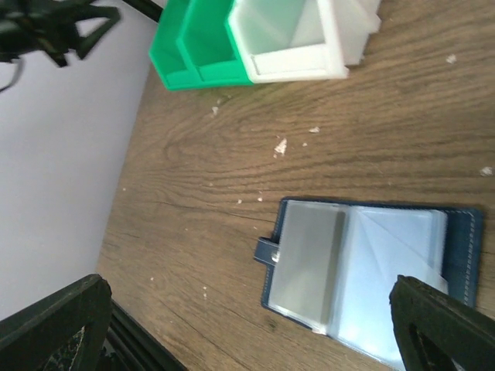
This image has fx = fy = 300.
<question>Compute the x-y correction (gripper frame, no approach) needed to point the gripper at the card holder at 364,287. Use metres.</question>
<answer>Right 0.077 metres and down 0.075 metres.</answer>
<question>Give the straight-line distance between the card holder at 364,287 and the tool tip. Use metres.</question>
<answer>0.135 metres.</answer>
